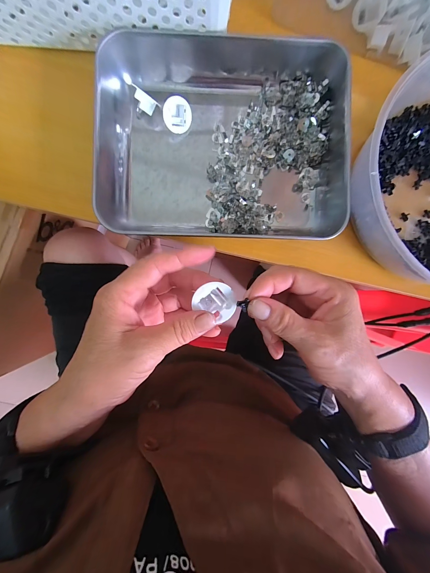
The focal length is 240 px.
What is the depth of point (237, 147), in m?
0.242
